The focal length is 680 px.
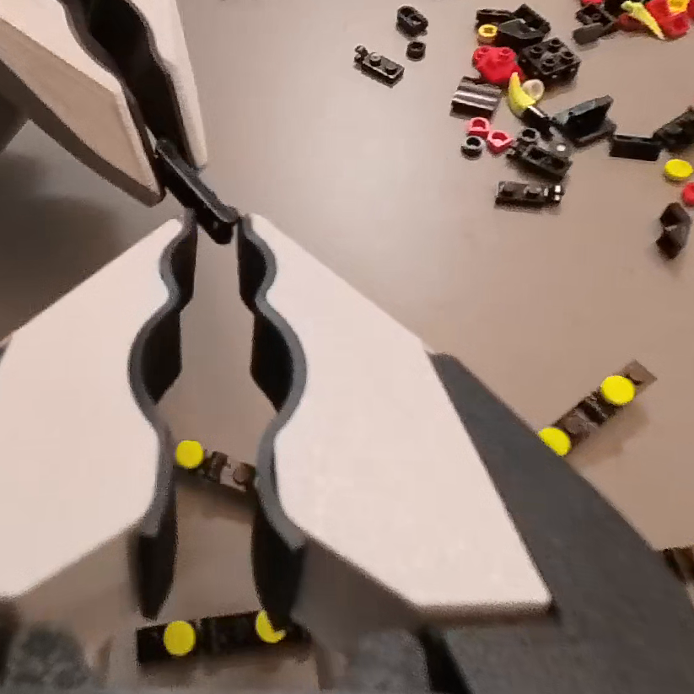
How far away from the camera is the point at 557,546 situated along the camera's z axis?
76 mm

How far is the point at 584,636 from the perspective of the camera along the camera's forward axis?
0.069 m

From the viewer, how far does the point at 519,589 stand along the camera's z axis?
72 mm

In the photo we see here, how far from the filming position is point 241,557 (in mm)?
196

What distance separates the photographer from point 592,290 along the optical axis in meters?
0.239

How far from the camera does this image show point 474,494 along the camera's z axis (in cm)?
8.0

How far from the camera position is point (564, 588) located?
0.073m

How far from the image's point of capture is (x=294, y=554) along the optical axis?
7.4cm

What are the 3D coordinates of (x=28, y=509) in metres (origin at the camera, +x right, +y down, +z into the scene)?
(-0.034, 0.017, 0.069)

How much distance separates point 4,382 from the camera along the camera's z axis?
83mm
